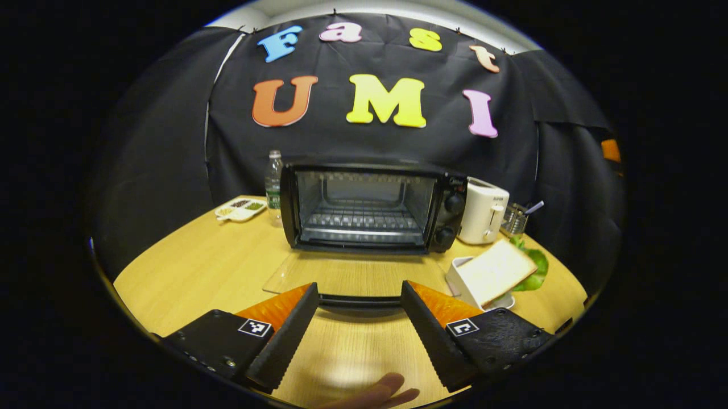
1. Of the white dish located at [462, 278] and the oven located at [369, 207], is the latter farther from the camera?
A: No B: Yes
B: Yes
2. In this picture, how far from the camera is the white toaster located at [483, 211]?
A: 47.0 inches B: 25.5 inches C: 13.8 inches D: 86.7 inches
C: 13.8 inches
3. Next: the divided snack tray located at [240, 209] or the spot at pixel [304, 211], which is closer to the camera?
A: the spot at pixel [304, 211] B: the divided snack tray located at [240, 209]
A: the spot at pixel [304, 211]
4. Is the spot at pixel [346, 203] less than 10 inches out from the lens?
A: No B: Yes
A: No
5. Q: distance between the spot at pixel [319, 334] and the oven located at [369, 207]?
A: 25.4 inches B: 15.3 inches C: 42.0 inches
B: 15.3 inches
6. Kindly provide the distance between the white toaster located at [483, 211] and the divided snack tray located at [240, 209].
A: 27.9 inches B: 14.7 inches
A: 27.9 inches
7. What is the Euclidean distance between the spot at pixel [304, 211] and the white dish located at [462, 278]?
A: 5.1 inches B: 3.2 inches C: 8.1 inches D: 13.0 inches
D: 13.0 inches
